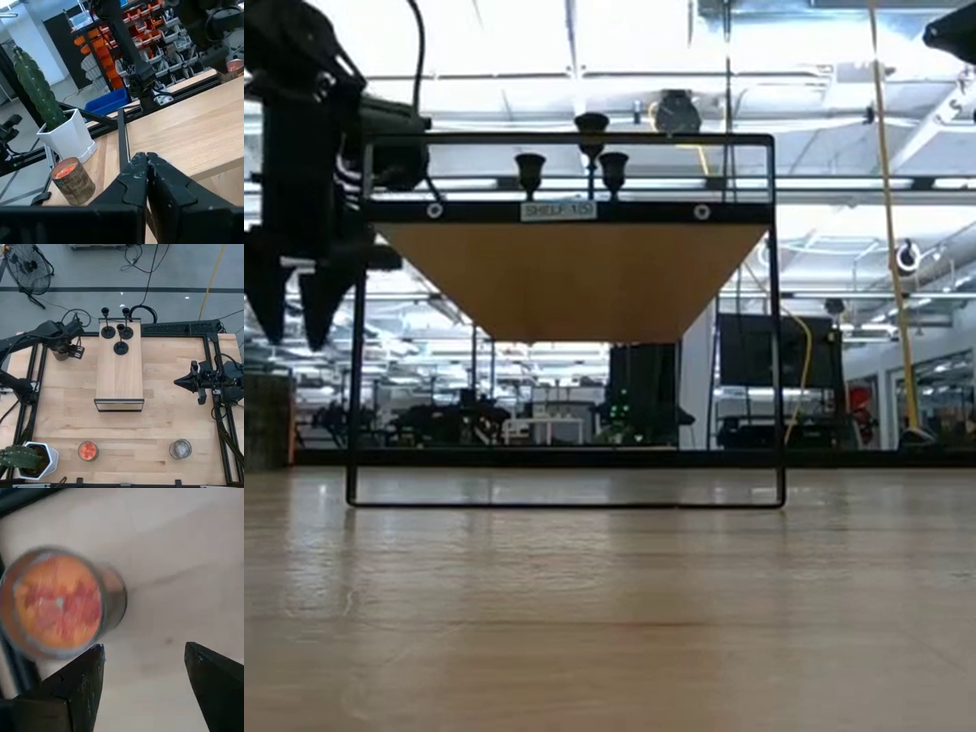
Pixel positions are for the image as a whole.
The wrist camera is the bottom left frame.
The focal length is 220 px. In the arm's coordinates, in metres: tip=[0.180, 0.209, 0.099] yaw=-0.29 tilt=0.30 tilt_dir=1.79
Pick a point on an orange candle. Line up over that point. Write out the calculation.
Orange candle: pixel (56, 604)
Where the gripper would land: (149, 622)
Offset right in the picture ≈ -0.055 m
Offset up in the picture ≈ 0.021 m
Picture right, in the arm's axes = (cos(yaw), sin(yaw)) = (cos(-0.29), sin(-0.29)) = (0.958, -0.286)
Picture up, in the arm's axes = (-sin(yaw), cos(yaw)) = (0.286, 0.958)
Move = offset right × picture right + offset up × picture up = -0.055 × (0.958, -0.286) + 0.021 × (0.286, 0.958) = (-0.047, 0.036) m
Goal = tip + move = (0.180, 0.209) + (-0.047, 0.036) = (0.133, 0.245) m
Length of the move = √((-0.047)² + 0.036²) = 0.059 m
Lined up already (within 0.02 m)? 0.059 ≥ 0.02, so no
